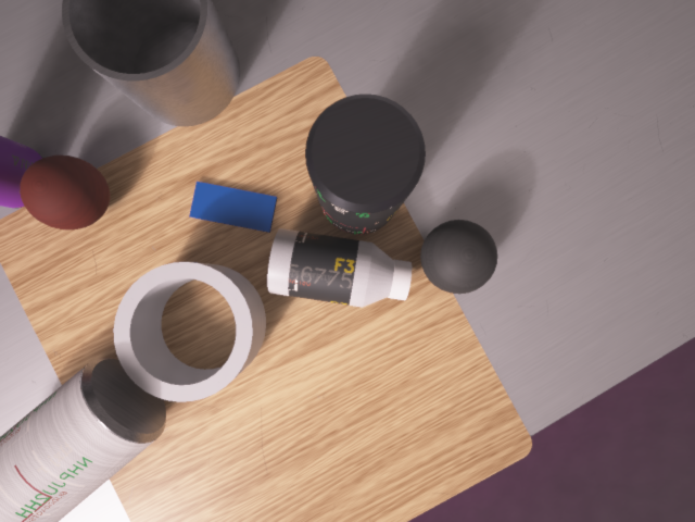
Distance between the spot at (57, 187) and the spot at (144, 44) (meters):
0.15
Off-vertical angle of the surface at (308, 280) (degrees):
65
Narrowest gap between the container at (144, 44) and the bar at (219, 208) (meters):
0.05
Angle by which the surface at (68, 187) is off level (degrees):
37
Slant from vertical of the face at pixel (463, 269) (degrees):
68
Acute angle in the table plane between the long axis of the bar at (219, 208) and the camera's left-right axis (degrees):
11
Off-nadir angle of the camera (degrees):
2
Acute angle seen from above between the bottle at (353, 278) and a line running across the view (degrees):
9
